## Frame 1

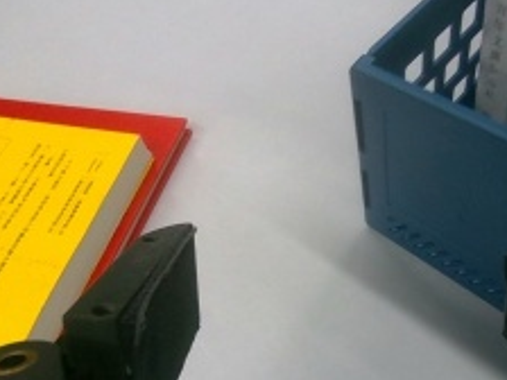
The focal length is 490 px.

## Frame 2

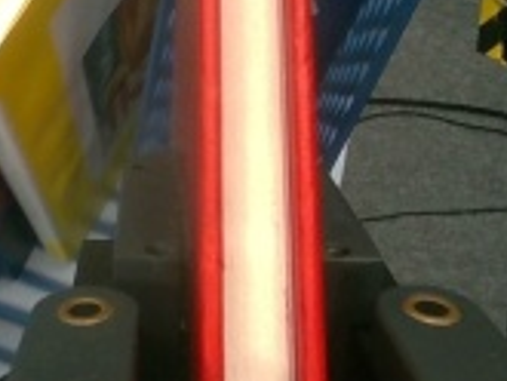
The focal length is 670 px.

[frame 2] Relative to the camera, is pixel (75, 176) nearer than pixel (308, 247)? No
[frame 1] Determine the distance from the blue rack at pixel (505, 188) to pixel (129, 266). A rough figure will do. 10cm
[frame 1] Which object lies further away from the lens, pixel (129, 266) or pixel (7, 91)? Pixel (7, 91)
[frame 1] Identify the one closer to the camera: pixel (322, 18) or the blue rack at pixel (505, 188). The blue rack at pixel (505, 188)
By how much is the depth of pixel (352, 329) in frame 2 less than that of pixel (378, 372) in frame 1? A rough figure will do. 10cm
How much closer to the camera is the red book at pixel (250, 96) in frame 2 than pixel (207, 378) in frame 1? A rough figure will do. 12cm
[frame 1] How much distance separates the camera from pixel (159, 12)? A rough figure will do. 35cm
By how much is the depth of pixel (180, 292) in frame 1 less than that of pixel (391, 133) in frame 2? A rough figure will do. 117cm
